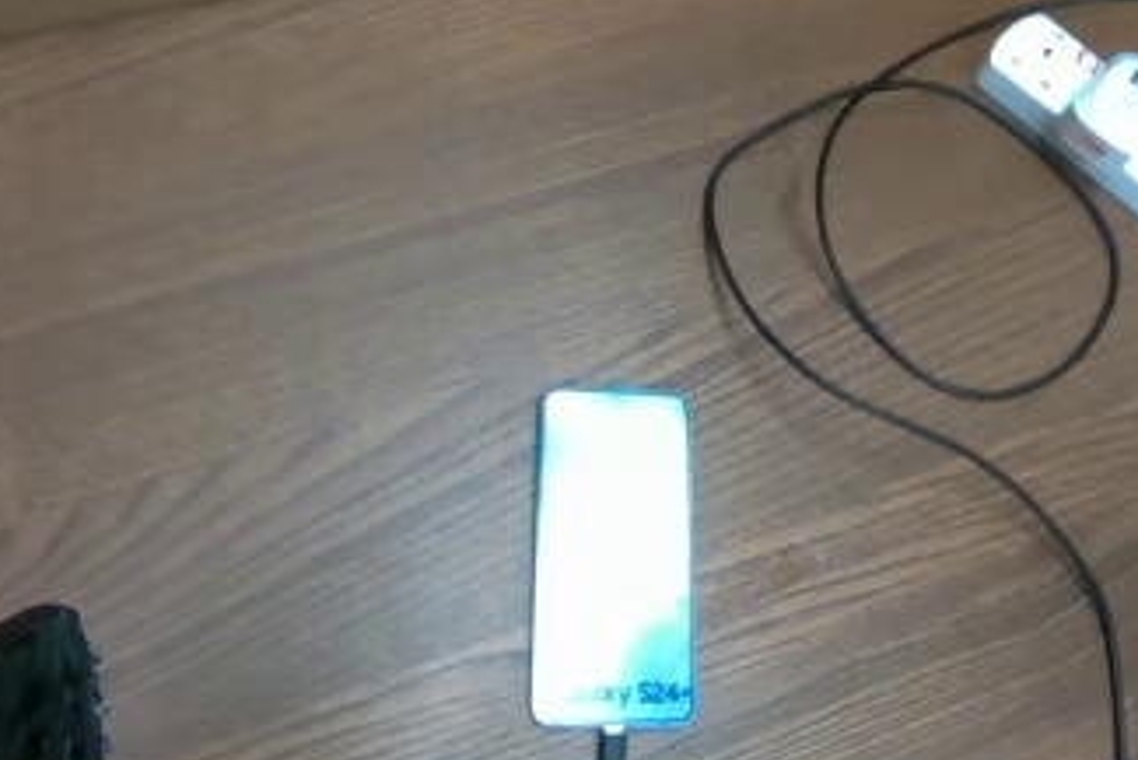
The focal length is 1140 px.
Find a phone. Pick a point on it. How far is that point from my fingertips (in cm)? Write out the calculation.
Where the fingertips would meet: pixel (639, 667), depth ~ 9.5 cm
Phone: pixel (614, 576), depth ~ 54.2 cm
Ahead = object depth - fingertip depth = 54.2 - 9.5 = 44.7 cm
Right of the fingertips ~ -1.7 cm
Down from the fingertips ~ 11.4 cm
Distance = sqrt(ahead**2 + right**2 + down**2) = sqrt(44.7**2 + (-1.7)**2 + 11.4**2) = 46.2 cm
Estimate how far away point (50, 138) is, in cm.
58.3
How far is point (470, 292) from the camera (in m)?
0.595
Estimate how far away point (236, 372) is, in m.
0.553
